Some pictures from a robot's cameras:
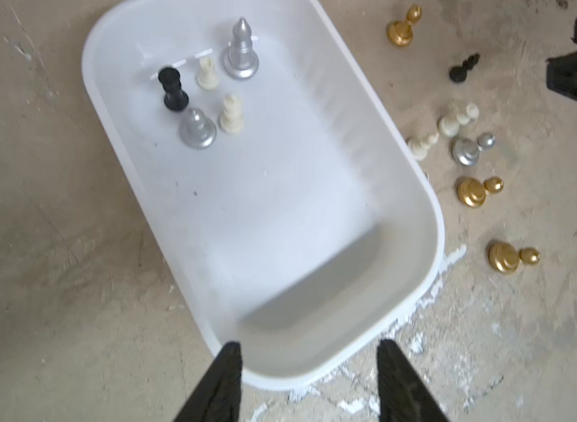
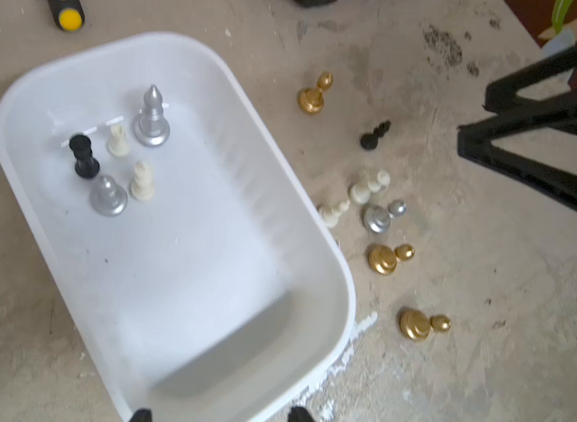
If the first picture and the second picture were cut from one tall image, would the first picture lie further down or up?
Down.
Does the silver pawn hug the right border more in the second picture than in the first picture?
No.
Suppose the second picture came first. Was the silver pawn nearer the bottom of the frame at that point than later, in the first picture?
Yes.
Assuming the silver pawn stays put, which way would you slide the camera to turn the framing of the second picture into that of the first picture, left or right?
Left.
